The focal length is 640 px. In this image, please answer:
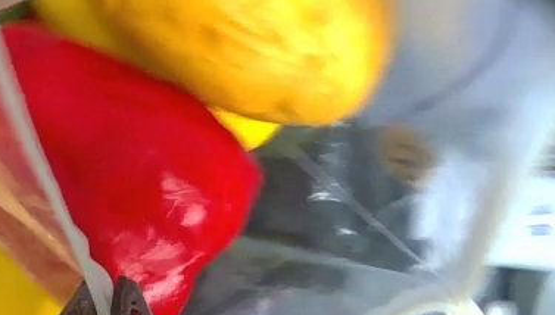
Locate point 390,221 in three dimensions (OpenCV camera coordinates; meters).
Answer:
(0.052, 0.031, 0.318)

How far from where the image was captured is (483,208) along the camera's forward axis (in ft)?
1.07

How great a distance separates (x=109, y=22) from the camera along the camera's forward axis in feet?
0.57

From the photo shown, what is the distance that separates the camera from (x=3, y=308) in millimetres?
282

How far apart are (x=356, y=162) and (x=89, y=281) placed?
205 millimetres

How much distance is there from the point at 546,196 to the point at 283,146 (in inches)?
5.46

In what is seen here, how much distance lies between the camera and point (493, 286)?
2.460ft

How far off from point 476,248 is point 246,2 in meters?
0.21

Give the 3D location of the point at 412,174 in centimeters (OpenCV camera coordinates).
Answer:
(6.2, 0.9, 32.1)

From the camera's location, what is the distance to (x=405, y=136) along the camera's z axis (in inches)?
12.66

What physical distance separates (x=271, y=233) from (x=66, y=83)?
16.7 centimetres

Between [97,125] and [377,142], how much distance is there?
180mm

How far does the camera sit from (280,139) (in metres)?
0.31

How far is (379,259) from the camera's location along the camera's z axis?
1.044ft

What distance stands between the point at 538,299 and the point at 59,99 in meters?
0.77

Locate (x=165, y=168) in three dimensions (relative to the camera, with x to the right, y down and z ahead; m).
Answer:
(-0.028, 0.003, 0.160)

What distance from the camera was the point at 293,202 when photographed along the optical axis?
313 millimetres

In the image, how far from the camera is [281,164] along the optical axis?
0.31 meters
